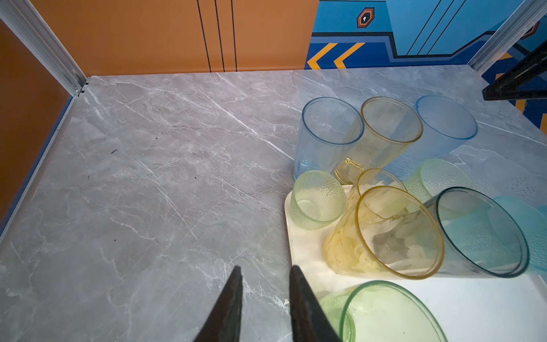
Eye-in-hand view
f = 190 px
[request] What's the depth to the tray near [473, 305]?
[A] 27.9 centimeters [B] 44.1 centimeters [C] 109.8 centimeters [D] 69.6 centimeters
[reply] A
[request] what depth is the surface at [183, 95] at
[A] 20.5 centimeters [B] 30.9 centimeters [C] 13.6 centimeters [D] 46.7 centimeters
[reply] D
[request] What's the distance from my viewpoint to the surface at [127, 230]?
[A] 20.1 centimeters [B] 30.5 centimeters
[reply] B
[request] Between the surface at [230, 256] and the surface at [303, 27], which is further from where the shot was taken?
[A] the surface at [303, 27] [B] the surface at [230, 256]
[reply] A
